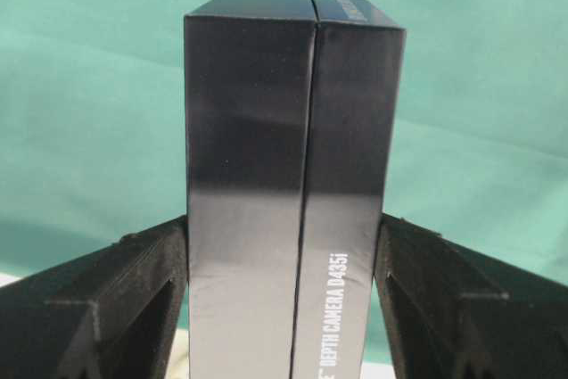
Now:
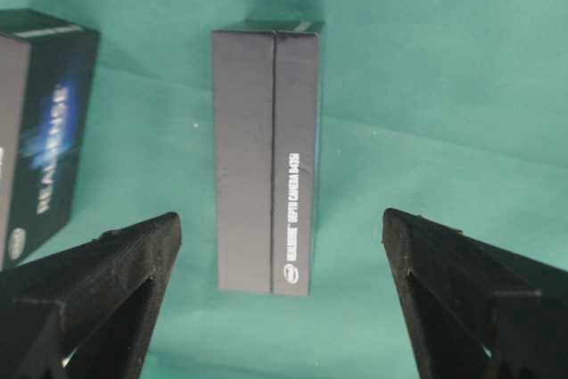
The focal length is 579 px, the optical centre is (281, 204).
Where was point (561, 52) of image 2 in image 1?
[523, 54]
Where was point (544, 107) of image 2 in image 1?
[510, 98]
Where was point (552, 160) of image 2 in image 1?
[516, 141]
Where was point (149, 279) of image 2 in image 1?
on the gripper
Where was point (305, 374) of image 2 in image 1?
hidden
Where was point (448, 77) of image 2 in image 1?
[434, 73]
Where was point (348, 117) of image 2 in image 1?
hidden
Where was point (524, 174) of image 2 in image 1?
[494, 152]
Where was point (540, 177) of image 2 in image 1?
[507, 155]
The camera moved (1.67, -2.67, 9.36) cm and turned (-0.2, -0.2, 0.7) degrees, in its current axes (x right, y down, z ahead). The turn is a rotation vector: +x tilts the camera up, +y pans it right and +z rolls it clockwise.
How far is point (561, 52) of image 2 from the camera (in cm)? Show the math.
Match in image 1: (523, 54)
Lens distortion: small
Without the rotation = (523, 54) rotated by (0.2, 0.2, -0.7) degrees = (524, 49)
Parallax in x = 524 - 561 = -37 px
Pixels from centre = 524 - 281 = 243 px
Depth = (focal length × move right - pixels from centre × move ahead) / parallax = (579 × 1.67 - 243 × 9.36) / (-37) = (966.93 - 2274.48) / (-37) = -1307.55 / (-37) = 35.3 cm
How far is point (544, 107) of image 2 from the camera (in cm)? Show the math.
Match in image 1: (510, 98)
Lens distortion: small
Without the rotation = (510, 98) rotated by (0.2, 0.2, -0.7) degrees = (511, 93)
Parallax in x = 511 - 544 = -33 px
Pixels from centre = 511 - 281 = 230 px
Depth = (focal length × move right - pixels from centre × move ahead) / parallax = (579 × 1.67 - 230 × 9.36) / (-33) = (966.93 - 2152.8) / (-33) = -1185.87 / (-33) = 35.9 cm
